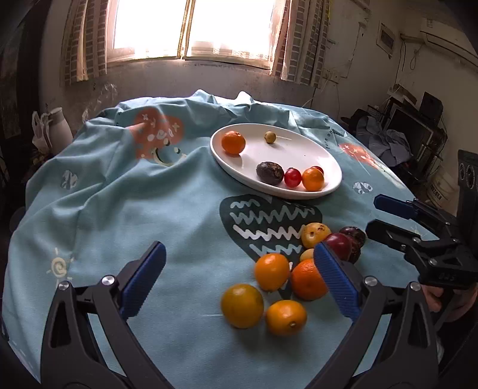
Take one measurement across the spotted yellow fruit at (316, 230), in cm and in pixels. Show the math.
Actual span ≈ 3.6 cm
Opposite edges: (301, 242), (325, 224)
Span in pixels = √((325 − 301)² + (242 − 224)²) = 30 px
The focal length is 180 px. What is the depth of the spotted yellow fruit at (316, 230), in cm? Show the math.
Depth = focal length × actual span ÷ span in pixels = 180 × 3.6 ÷ 30 = 21.6 cm
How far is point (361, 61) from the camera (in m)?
0.932
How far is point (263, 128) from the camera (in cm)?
42.3
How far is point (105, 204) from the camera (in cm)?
19.1
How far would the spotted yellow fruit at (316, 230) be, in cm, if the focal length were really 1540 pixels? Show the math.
Depth = focal length × actual span ÷ span in pixels = 1540 × 3.6 ÷ 30 = 184.8 cm
